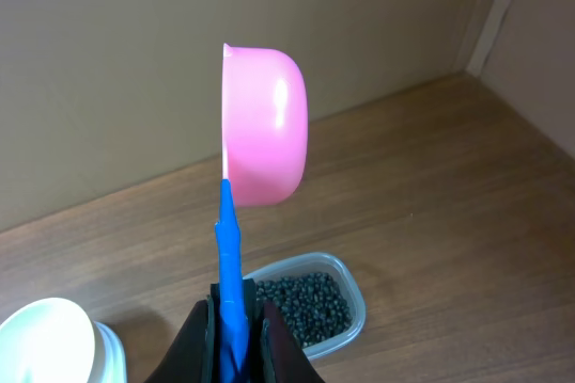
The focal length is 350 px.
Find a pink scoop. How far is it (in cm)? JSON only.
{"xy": [264, 89], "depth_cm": 13.6}
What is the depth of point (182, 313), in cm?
52.4
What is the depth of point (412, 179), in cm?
57.2
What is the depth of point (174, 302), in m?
0.536
